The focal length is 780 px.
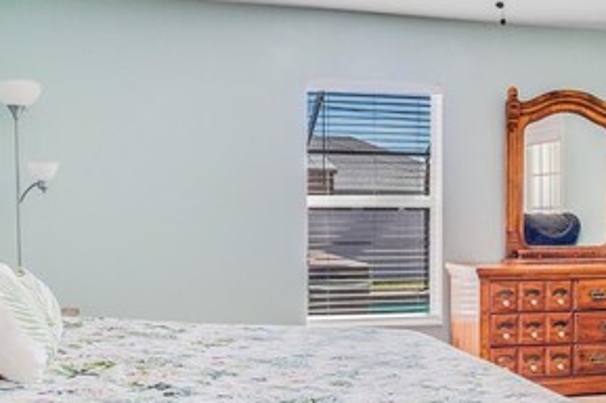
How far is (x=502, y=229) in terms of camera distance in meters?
5.31

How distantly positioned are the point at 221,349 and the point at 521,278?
256 centimetres

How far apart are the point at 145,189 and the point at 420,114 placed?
1.89 m

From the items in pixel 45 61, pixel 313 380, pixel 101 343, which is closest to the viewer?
pixel 313 380

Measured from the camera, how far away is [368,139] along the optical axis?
17.3ft

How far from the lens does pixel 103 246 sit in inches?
189

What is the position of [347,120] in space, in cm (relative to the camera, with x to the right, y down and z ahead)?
(30, -54, 522)

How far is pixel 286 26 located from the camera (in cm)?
502

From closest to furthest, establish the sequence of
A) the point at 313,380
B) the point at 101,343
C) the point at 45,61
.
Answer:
1. the point at 313,380
2. the point at 101,343
3. the point at 45,61

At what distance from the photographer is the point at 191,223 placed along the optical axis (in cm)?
490

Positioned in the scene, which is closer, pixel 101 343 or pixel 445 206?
pixel 101 343

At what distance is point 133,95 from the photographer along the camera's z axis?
486 centimetres

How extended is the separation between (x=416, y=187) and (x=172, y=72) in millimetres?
1771

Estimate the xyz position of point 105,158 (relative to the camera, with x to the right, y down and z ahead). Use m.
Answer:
(-1.16, -0.25, 4.83)

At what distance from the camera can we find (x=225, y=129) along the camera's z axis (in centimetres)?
495

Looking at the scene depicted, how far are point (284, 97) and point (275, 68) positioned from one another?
0.19 meters

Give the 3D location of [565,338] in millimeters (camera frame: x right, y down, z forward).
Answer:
(1664, 872, 4771)

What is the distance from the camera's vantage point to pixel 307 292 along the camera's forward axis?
5.06 metres

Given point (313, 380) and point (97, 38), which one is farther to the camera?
point (97, 38)

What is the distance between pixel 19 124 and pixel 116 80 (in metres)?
0.61

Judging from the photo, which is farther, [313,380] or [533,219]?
[533,219]

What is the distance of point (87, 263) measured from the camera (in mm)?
4798

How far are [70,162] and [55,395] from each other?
2966 mm
